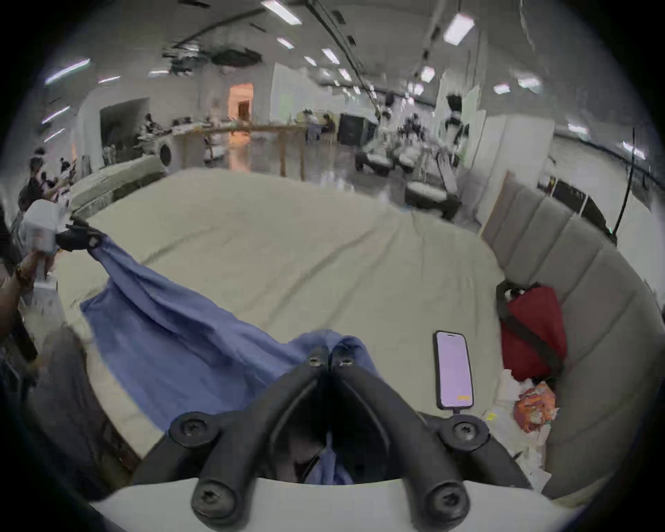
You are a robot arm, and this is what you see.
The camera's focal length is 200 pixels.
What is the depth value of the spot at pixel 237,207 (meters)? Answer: 0.647
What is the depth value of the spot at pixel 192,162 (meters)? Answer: 2.130
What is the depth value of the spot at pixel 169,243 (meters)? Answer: 0.436
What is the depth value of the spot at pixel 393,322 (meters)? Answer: 0.363
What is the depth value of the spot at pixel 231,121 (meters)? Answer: 1.767
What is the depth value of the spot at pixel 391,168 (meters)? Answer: 3.332
